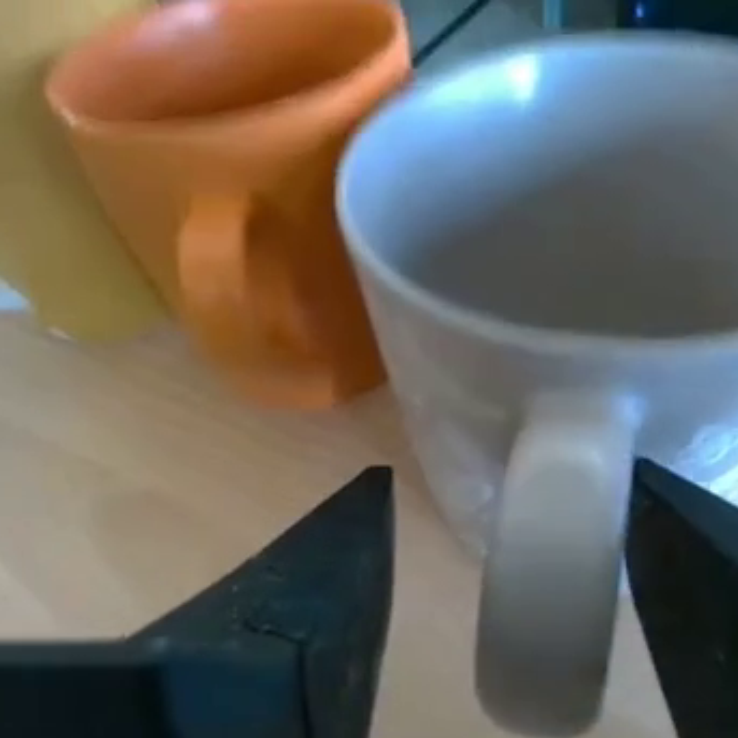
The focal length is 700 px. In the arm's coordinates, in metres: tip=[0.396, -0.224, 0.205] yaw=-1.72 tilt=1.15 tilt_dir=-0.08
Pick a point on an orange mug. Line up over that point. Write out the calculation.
Orange mug: at (231, 183)
Going straight down, the gripper lands at: (502, 510)
Offset right in the image ≈ -0.048 m
Offset up in the image ≈ 0.064 m
Image right, in the arm's axes = (cos(yaw), sin(yaw)) = (cos(-1.72), sin(-1.72)) = (-0.149, -0.989)
Image up, in the arm's axes = (-sin(yaw), cos(yaw)) = (0.989, -0.149)
Move = offset right × image right + offset up × image up = -0.048 × (-0.149, -0.989) + 0.064 × (0.989, -0.149) = (0.070, 0.038) m
New position = tip + move = (0.396, -0.224) + (0.070, 0.038) = (0.466, -0.186) m
Length of the move = √(0.070² + 0.038²) = 0.080 m
Already lined up (within 0.02 m)? 0.080 ≥ 0.02, so no
